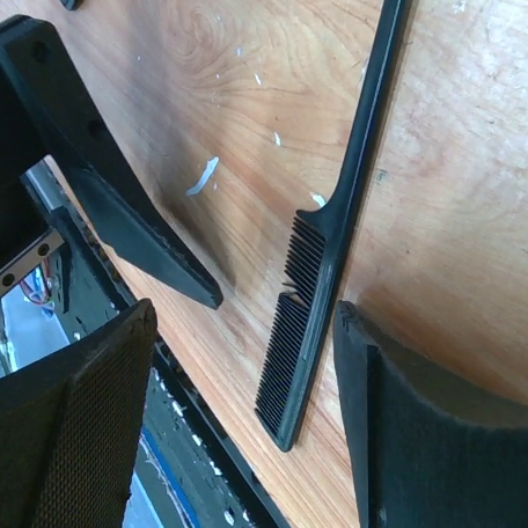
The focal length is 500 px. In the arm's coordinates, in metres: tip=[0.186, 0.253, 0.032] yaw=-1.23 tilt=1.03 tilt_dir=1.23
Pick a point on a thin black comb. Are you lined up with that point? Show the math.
Thin black comb: at (323, 227)
Spot straight below the gripper: (306, 294)
Offset right in the picture ~ 0.007 m
Offset up in the picture ~ 0.024 m
Picture right, in the arm's axes = (cos(yaw), sin(yaw)) = (cos(-1.23), sin(-1.23)) = (0.334, -0.942)
Picture up, in the arm's axes = (-sin(yaw), cos(yaw)) = (0.942, 0.334)
Move = offset right * picture right + offset up * picture up = 0.007 * (0.334, -0.942) + 0.024 * (0.942, 0.334) = (0.025, 0.001) m
Target = tip + move = (0.186, 0.253) + (0.025, 0.001) = (0.211, 0.254) m
Distance to move = sqrt(0.025**2 + 0.001**2) = 0.025 m
Lined up (within 0.02 m)? 0.025 >= 0.02, so no
